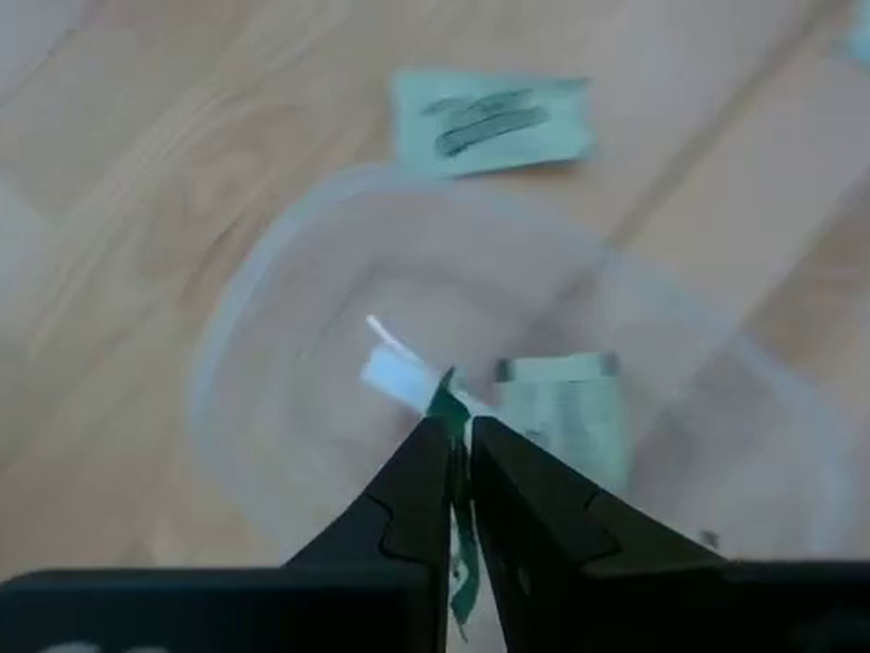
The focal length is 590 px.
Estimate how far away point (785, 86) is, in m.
0.184
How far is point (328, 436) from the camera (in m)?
0.181
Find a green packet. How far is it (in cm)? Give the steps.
Location: (481, 120)
Endpoints: (396, 122), (586, 122)
Span in pixels = 586 - 396 = 190 px
Actual span ≈ 6.1 cm
Depth = focal length × actual span / span in pixels = 590 × 6.1 / 190 = 18.9 cm
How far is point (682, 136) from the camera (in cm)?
18.5
